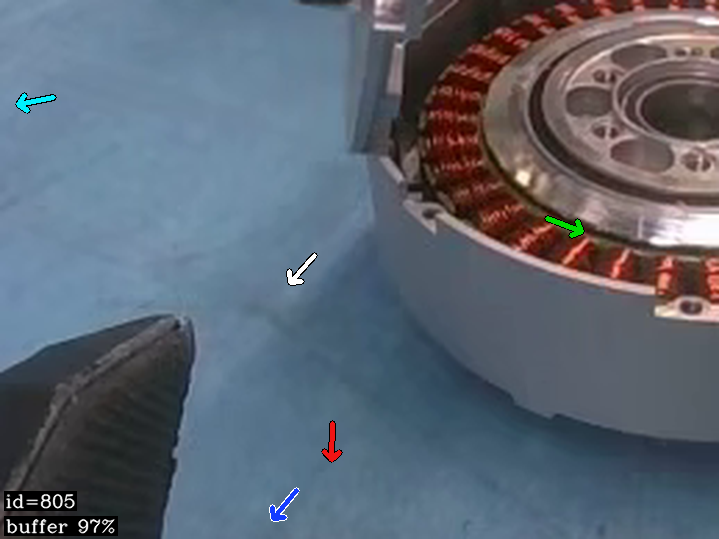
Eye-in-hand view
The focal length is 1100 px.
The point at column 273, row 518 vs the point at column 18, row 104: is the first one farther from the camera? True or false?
False
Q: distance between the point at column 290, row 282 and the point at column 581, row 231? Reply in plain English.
Measured in 3D, the distance from the point at column 290, row 282 to the point at column 581, row 231 is 5 centimeters.
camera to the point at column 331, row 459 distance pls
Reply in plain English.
Seen from the camera, the point at column 331, row 459 lies at a depth of 15 centimeters.
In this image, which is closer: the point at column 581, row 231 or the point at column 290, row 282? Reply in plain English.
Of the two, the point at column 581, row 231 and the point at column 290, row 282, the one nearest the camera is the point at column 581, row 231.
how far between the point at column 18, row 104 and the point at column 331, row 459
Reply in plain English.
The segment joining the point at column 18, row 104 and the point at column 331, row 459 has a length of 12 centimeters.
